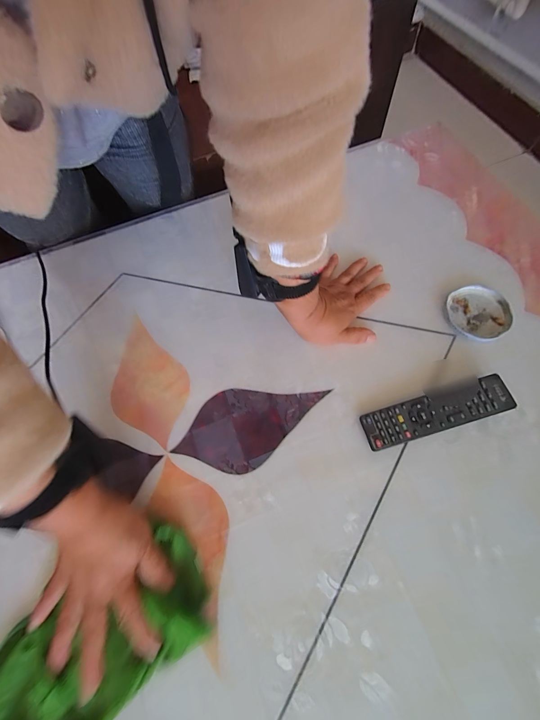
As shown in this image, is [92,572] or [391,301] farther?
[391,301]

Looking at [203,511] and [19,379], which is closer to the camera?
[19,379]

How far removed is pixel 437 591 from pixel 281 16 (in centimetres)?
47.3

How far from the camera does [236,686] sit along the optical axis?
0.277 m

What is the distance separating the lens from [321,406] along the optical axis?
0.373 m

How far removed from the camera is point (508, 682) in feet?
0.883

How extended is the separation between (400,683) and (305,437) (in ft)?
0.778

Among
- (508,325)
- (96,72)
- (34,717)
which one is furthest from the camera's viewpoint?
(508,325)

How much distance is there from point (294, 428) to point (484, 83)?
1697 mm

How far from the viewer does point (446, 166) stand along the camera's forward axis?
52.0cm

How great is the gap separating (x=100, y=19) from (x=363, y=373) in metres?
0.365

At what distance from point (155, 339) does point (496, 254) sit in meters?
0.525

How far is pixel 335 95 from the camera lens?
0.195 m

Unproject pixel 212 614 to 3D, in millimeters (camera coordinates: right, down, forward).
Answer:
(-58, 259, 297)

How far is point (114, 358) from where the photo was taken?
0.425 m

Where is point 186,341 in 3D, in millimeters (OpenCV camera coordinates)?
(-122, -27, 425)

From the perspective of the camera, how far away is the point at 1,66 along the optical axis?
12.7 cm

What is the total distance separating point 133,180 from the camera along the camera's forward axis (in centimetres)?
50.7

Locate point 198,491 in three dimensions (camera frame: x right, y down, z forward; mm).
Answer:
(-84, 155, 346)

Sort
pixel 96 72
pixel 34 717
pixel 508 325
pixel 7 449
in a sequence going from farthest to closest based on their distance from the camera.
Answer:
pixel 508 325 > pixel 34 717 > pixel 7 449 > pixel 96 72

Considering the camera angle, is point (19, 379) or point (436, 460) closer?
point (19, 379)

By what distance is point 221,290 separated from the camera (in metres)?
0.453

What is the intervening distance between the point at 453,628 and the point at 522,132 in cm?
167.8
